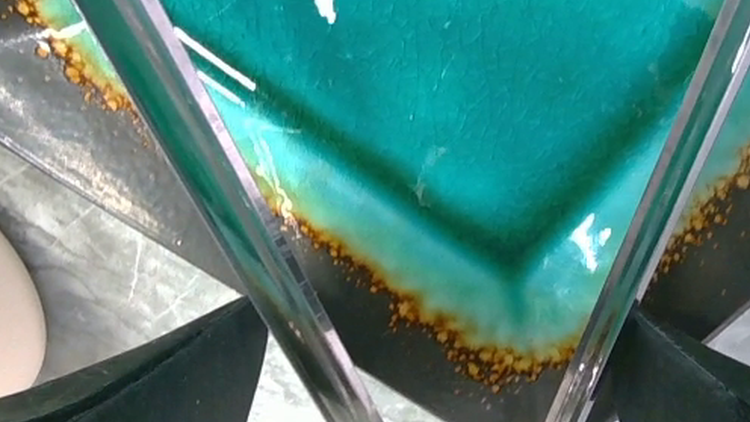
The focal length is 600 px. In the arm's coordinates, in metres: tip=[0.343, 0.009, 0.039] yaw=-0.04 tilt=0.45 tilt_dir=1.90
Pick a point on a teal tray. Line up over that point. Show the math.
Teal tray: at (457, 76)
Where the gripper would land: (440, 286)
Offset right in the image ≈ 0.004 m
Offset up in the image ≈ 0.054 m
Image right, in the arm's axes = (cos(yaw), sin(yaw)) = (cos(-0.04), sin(-0.04)) = (0.999, -0.040)
Image up, in the arm's axes = (-sin(yaw), cos(yaw)) = (0.040, 0.999)
Move = offset right * image right + offset up * image up = 0.004 * (0.999, -0.040) + 0.054 * (0.040, 0.999) = (0.006, 0.054) m
New position = tip + move = (0.343, 0.009) + (0.006, 0.054) = (0.349, 0.063) m
Length of the move = sqrt(0.006^2 + 0.054^2) = 0.054 m
Lined up to begin with (within 0.02 m)? 0.054 >= 0.02, so no
